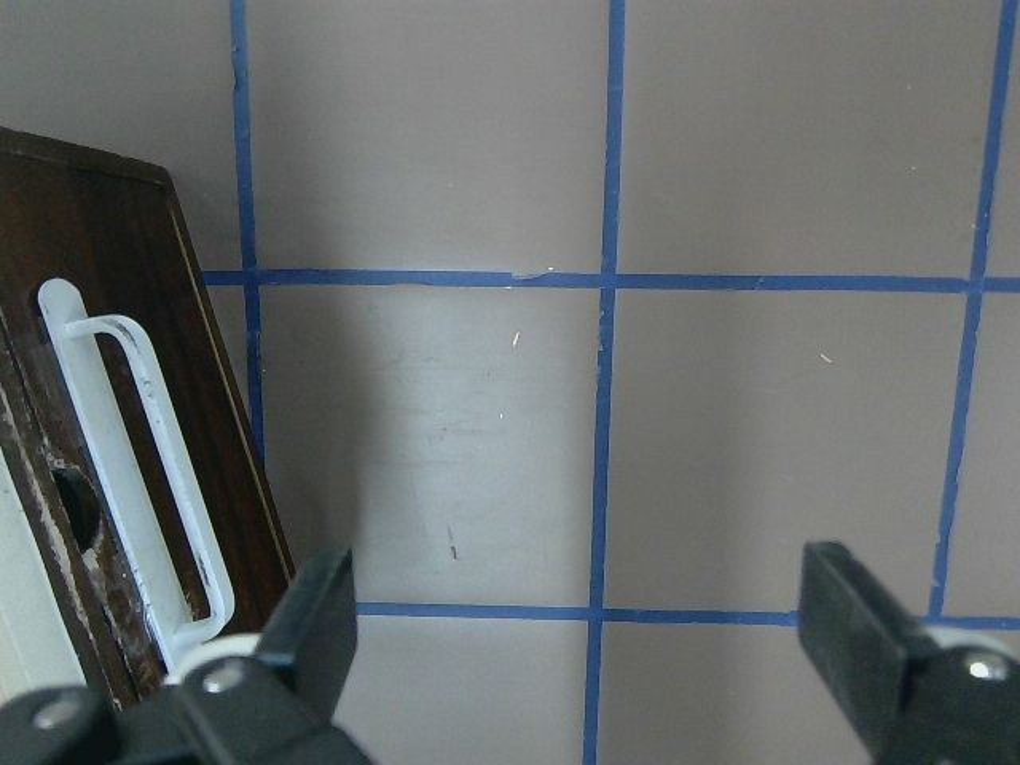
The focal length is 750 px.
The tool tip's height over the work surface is 0.337 m.
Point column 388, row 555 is 0.000 m above the work surface.
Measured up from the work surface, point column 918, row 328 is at 0.000 m.
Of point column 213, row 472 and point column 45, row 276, point column 45, row 276 is higher.
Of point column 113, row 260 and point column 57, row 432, point column 113, row 260 is lower.
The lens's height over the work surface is 0.486 m.
